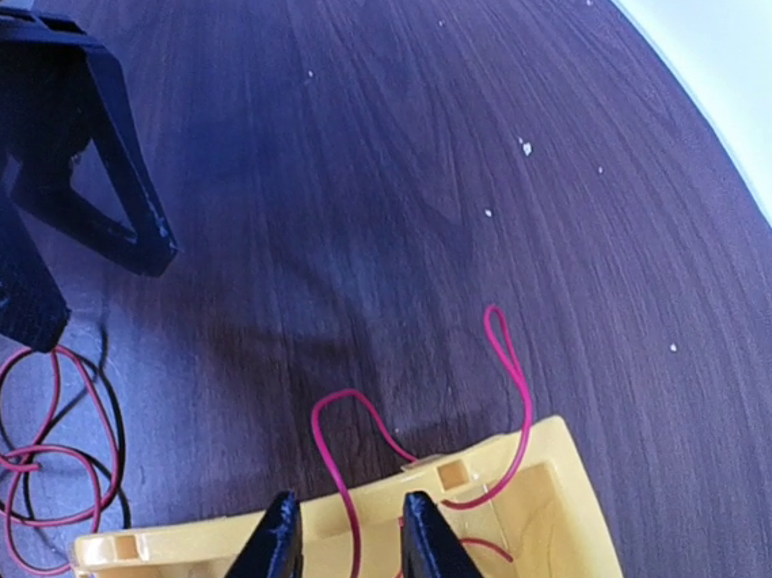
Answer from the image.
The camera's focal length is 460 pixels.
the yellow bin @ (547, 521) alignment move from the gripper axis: Right 5.6 cm, down 2.3 cm.
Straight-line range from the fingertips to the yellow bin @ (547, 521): 6.1 cm.
